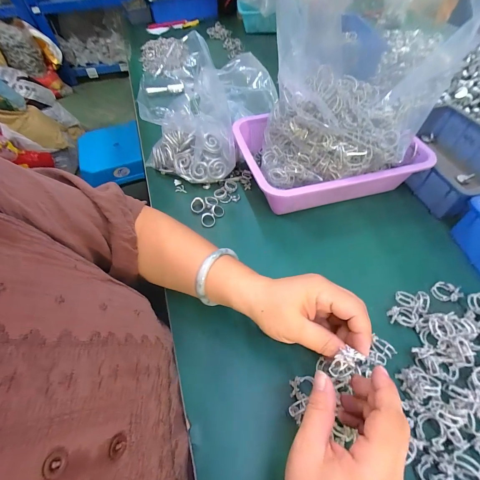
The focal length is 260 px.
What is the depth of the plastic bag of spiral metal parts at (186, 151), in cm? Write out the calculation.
Opposite edges: (150, 154), (236, 159)
Physical span ≈ 16.5 cm
Span in pixels = √((236 - 150)² + (159 - 154)²) = 86 px
Distance = focal length × physical span / span in pixels = 260 × 16.5 / 86 = 49.9 cm
